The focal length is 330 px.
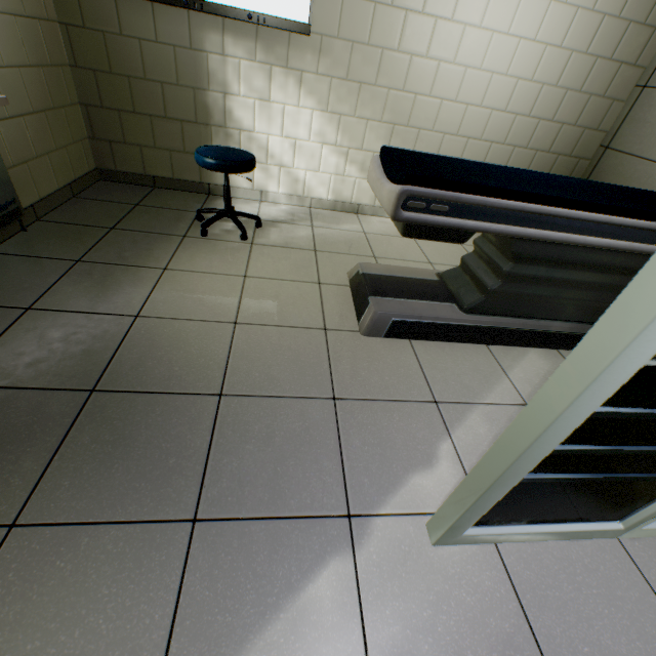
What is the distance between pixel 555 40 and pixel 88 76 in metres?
3.82

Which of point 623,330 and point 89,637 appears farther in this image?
point 89,637

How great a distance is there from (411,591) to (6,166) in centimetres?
308

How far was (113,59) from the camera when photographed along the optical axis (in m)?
2.57

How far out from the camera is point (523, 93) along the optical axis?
2951mm

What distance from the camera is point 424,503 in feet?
3.91

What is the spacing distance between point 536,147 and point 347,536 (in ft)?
12.6

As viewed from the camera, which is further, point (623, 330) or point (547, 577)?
point (547, 577)

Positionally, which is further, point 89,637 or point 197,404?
point 197,404

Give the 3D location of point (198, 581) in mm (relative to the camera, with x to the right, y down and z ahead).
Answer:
(-363, 710, 918)

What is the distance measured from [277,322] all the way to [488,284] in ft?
4.20

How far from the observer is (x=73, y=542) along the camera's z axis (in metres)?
0.94

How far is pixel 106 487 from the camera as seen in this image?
1.07 meters

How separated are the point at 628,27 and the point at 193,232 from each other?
3.95 meters

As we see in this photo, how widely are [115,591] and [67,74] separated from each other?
137 inches

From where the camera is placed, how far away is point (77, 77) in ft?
8.59

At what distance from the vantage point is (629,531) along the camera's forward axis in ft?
3.83

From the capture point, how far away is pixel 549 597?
1.03m

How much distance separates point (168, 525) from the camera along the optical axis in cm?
101

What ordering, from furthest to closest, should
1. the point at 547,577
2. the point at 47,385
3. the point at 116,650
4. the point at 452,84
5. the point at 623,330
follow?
1. the point at 452,84
2. the point at 47,385
3. the point at 547,577
4. the point at 116,650
5. the point at 623,330

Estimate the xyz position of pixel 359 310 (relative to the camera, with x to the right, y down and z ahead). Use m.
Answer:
(0.19, -0.11, 2.02)

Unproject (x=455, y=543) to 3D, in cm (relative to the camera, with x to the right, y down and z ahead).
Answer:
(43, 72, 109)

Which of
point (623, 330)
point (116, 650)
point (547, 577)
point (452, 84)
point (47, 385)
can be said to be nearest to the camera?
point (623, 330)
